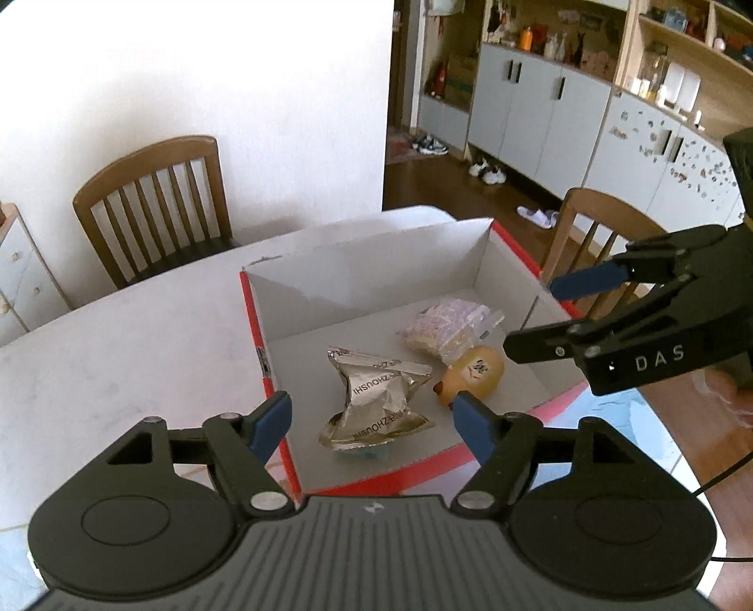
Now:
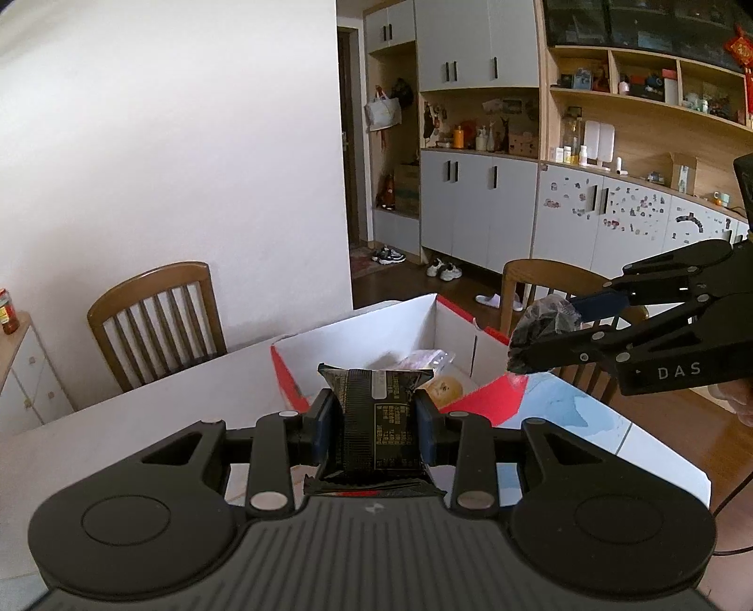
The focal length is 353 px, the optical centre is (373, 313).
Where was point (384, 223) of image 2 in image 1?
[430, 111]
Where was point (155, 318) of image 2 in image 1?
[152, 199]
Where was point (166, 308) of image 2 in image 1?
[166, 187]
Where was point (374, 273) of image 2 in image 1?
[411, 161]
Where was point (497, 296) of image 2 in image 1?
[541, 214]
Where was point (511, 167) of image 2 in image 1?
[580, 83]
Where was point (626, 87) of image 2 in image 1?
[722, 45]
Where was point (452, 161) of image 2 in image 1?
[515, 62]
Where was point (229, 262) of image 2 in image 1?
[243, 137]
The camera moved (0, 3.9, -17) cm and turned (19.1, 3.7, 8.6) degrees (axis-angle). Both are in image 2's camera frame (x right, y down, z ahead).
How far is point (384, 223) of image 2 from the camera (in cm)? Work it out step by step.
Match in image 1: (430, 111)
Lens distortion: too large to triangulate
Depth ≈ 318.6 cm
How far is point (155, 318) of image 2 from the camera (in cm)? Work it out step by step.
Match in image 1: (152, 199)
Lens distortion: too large to triangulate
Depth ≈ 106.8 cm
